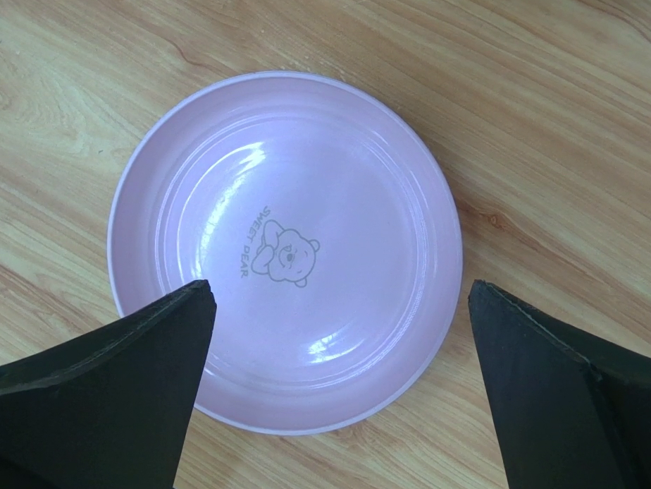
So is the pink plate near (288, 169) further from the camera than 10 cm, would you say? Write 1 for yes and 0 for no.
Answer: 1
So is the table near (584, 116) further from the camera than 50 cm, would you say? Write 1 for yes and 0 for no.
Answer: 0
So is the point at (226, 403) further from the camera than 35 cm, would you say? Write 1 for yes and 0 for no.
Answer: 0
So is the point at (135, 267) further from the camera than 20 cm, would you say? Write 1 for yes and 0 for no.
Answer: 1
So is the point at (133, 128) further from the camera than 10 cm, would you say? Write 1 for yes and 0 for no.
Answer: 1
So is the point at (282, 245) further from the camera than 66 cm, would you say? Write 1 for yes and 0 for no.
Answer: 0
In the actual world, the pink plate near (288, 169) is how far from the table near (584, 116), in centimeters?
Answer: Straight-line distance, the pink plate near (288, 169) to the table near (584, 116): 17 cm.
